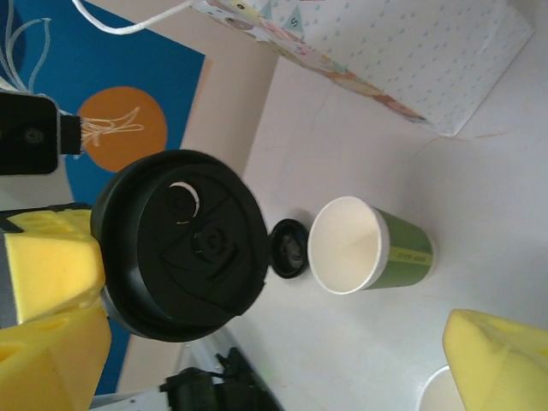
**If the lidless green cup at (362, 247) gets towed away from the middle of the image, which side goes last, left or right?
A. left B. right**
A

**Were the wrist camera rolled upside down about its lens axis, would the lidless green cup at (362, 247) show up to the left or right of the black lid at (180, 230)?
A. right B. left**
B

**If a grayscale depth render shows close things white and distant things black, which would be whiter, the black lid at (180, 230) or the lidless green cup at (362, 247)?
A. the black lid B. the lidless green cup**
A

